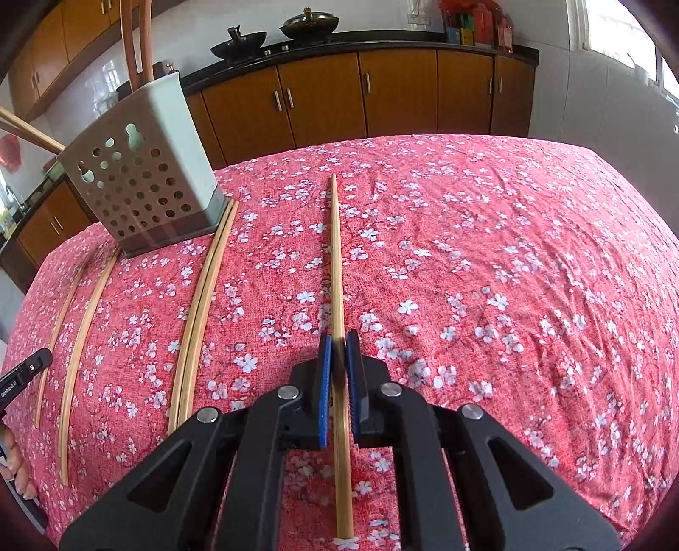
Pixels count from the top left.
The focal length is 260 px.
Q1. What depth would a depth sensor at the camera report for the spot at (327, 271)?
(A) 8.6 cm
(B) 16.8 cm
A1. B

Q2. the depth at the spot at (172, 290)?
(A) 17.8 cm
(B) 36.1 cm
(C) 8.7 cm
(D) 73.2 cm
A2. A

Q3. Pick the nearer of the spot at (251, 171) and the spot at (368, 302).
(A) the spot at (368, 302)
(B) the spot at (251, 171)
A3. A

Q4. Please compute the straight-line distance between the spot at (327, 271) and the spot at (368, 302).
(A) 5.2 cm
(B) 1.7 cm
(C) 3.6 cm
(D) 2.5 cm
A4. C

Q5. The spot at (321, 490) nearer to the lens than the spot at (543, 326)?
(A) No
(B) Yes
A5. B

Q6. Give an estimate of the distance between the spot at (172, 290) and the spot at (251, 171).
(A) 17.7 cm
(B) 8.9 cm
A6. A

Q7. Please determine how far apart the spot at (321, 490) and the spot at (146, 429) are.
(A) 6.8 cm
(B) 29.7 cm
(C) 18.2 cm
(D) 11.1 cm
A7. D

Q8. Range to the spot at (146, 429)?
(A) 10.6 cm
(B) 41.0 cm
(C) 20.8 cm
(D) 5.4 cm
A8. A

